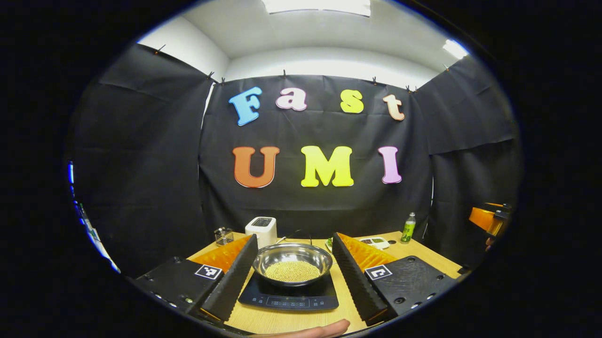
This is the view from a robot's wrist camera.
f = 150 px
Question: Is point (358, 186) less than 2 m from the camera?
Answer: Yep.

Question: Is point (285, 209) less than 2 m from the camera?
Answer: Yep.

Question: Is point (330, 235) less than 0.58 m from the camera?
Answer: Nope.

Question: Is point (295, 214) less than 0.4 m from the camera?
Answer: Nope.

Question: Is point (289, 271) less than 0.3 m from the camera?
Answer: Nope.

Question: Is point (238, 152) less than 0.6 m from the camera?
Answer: Nope.

